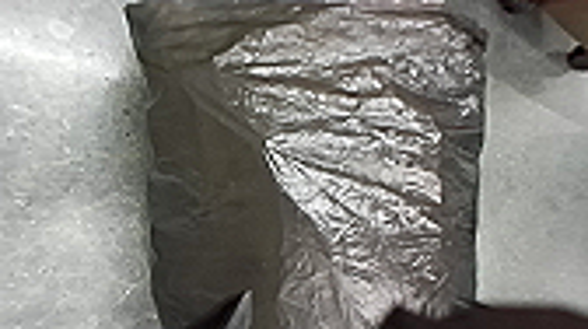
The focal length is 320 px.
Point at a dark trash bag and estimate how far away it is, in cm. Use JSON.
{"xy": [316, 113], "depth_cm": 19.4}
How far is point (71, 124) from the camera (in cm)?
29.1
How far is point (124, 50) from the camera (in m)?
0.317
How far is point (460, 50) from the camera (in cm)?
22.6
